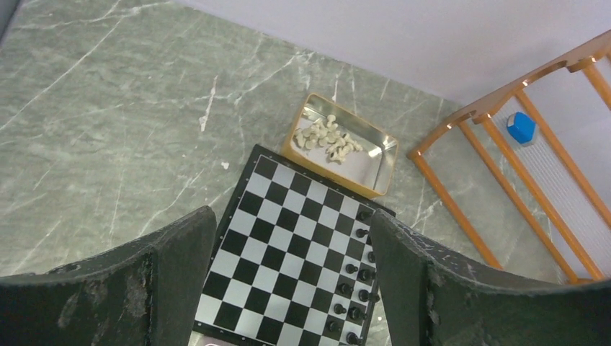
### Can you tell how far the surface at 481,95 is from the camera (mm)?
Close to 703 mm.

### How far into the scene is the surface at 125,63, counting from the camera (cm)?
Roughly 47.5 cm.

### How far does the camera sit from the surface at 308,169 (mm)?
526 mm, roughly.

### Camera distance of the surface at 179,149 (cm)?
That's 47.4 cm.

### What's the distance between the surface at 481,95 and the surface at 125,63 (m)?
Somewhere around 0.717 m.

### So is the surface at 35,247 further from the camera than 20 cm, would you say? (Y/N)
Y

